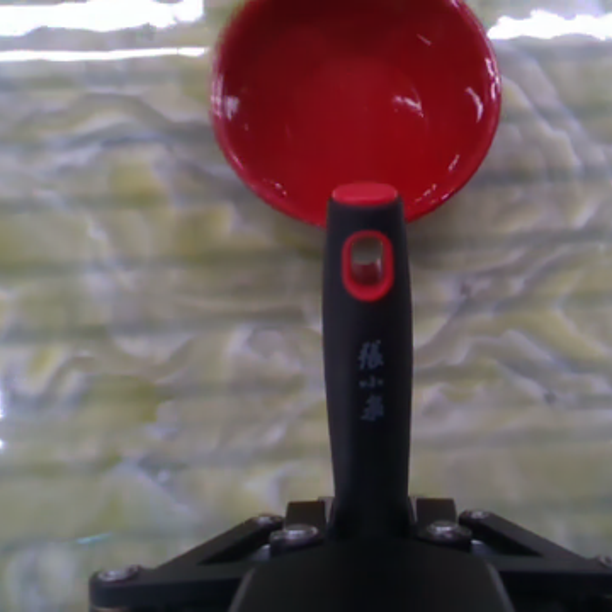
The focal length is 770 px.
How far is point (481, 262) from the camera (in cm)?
46.9
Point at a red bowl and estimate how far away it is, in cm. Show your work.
Location: (356, 87)
Endpoints: (211, 113), (498, 113)
Span in the image = 498 - 211 = 287 px
Real span ≈ 16.0 cm
Depth = focal length × real span / span in the image = 770 × 16.0 / 287 = 42.9 cm
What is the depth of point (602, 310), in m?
0.465
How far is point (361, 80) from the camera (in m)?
0.475
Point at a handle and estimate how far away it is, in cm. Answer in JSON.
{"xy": [368, 492], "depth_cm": 14.6}
